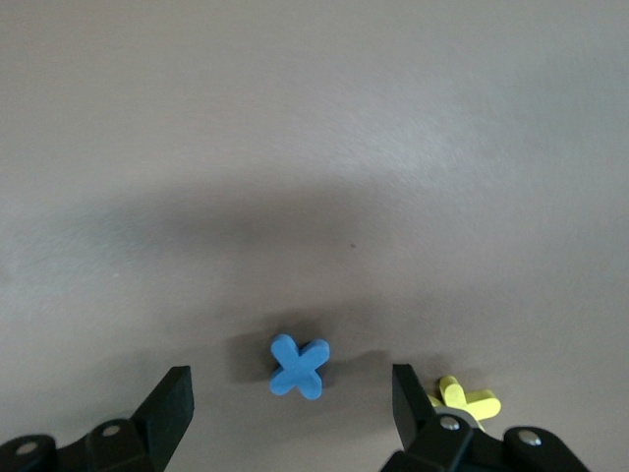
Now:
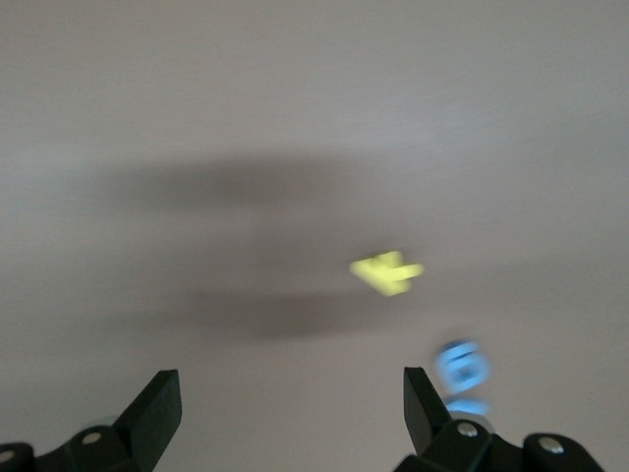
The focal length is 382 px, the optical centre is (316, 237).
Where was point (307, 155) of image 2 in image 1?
[315, 261]
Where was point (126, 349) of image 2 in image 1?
out of view
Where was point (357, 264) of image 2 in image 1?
hidden
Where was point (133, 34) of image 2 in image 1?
[42, 139]
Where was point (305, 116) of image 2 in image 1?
[302, 206]
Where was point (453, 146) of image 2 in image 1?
[527, 208]
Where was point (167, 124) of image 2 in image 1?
[110, 251]
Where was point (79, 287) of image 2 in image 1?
out of view
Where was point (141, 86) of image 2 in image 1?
[65, 206]
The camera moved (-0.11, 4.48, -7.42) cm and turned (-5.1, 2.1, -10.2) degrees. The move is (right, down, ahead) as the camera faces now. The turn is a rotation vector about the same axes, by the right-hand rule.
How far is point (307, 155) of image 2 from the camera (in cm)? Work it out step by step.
Same point in image 1: (315, 261)
Lens distortion: small
Without the rotation = (315, 261) rotated by (5.1, -2.1, 10.2) degrees = (300, 225)
Shift in y = 225 - 155 = 70 px
Pixels from centre = 225 - 237 = -12 px
Depth = (focal length · move down - pixels from centre · move ahead) / shift = (382 · 4.48 - (-12) · (-7.42)) / 70 = (1711.36 - 89.04) / 70 = 1622.32 / 70 = 23.2 cm
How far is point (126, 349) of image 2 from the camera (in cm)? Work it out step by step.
Same point in image 1: out of view, so can't triangulate
Estimated depth ≈ 26.0 cm
